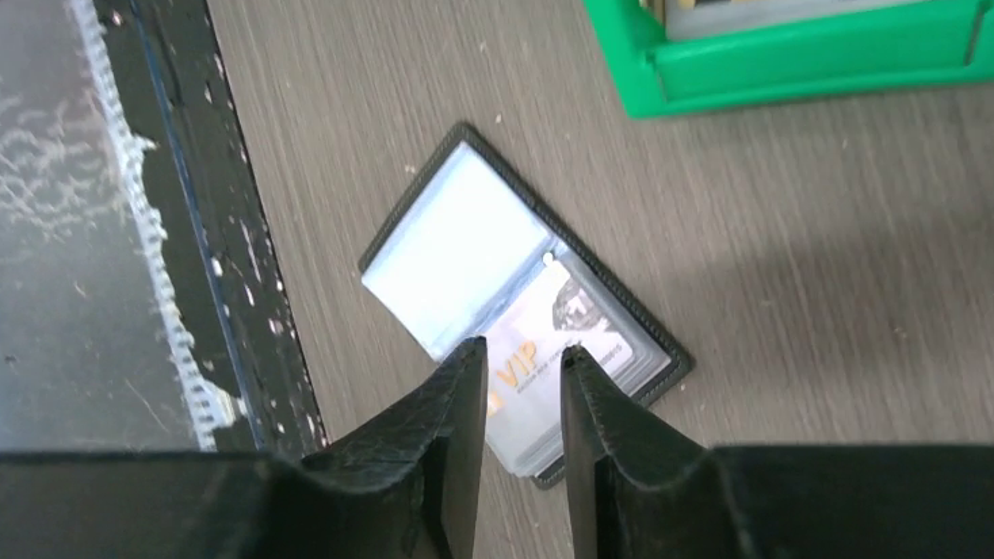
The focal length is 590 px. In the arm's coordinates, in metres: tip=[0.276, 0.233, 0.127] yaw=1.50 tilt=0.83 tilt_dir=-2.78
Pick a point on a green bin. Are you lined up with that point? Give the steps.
Green bin: pixel (968, 37)
Spot straight below the gripper: (639, 291)
Gap right in the picture ≈ 0.103 m
Gap up in the picture ≈ 0.084 m
Picture right, in the arm's axes = (cos(yaw), sin(yaw)) = (cos(1.50), sin(1.50)) = (0.071, 0.997)
Picture up, in the arm's axes = (-sin(yaw), cos(yaw)) = (-0.997, 0.071)
Move = gap right × picture right + gap up × picture up = 0.103 × (0.071, 0.997) + 0.084 × (-0.997, 0.071) = (-0.076, 0.109) m
Target = tip + move = (0.276, 0.233) + (-0.076, 0.109) = (0.200, 0.342) m
Length of the move = √((-0.076)² + 0.109²) = 0.133 m
Lined up (within 0.02 m)? 0.133 ≥ 0.02, so no
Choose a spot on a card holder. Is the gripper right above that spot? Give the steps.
Card holder: pixel (478, 267)
Spot straight below the gripper: (639, 291)
Gap right in the picture ≈ -0.076 m
Gap up in the picture ≈ 0.008 m
Picture right, in the arm's axes = (cos(yaw), sin(yaw)) = (cos(1.50), sin(1.50)) = (0.071, 0.997)
Picture up, in the arm's axes = (-sin(yaw), cos(yaw)) = (-0.997, 0.071)
Move = gap right × picture right + gap up × picture up = -0.076 × (0.071, 0.997) + 0.008 × (-0.997, 0.071) = (-0.013, -0.075) m
Target = tip + move = (0.276, 0.233) + (-0.013, -0.075) = (0.263, 0.158) m
Length of the move = √((-0.013)² + (-0.075)²) = 0.076 m
Lined up (within 0.02 m)? 0.076 ≥ 0.02, so no
